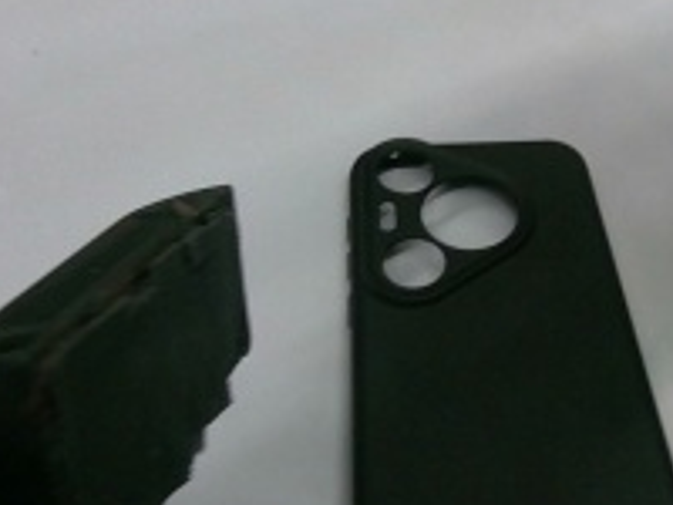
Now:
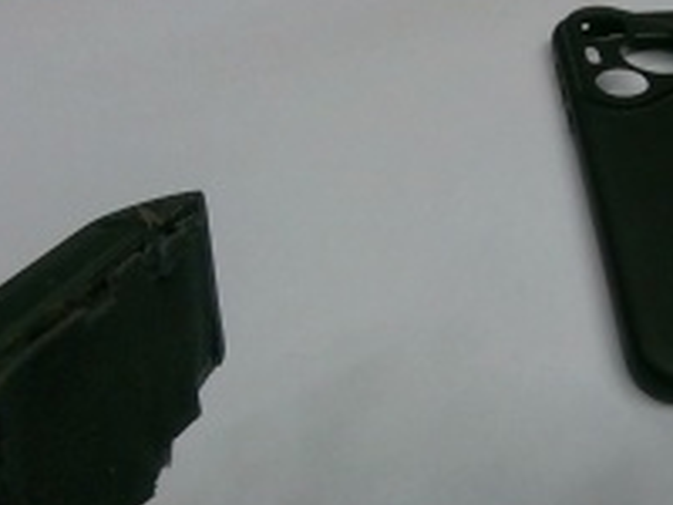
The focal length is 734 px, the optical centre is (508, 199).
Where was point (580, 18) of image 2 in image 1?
[381, 157]
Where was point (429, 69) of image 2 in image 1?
hidden
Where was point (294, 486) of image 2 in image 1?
out of view
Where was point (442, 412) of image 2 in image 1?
out of view
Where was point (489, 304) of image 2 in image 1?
out of view
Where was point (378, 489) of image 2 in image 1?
out of view
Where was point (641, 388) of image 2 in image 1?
out of view
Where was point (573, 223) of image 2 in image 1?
[332, 462]
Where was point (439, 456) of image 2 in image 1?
out of view
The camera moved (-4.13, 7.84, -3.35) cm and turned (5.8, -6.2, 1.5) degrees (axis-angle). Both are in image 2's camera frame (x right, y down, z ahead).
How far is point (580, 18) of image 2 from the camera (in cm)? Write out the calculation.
Same point in image 1: (381, 157)
Lens distortion: small
Without the rotation = (381, 157) rotated by (-5.8, 6.2, -1.5) degrees = (462, 234)
Shift in y = 234 − 18 = 216 px
Pixels from centre = 234 − 199 = 35 px
Depth = (focal length × move down − pixels from centre × move ahead) ÷ shift = (734 × 7.84 − 35 × (-3.35)) ÷ 216 = (5754.56 − (-117.25)) ÷ 216 = 5871.81 ÷ 216 = 27.2 cm
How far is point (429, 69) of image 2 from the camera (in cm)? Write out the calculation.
Same point in image 1: hidden, so can't triangulate
Estimated depth ≈ 27.2 cm
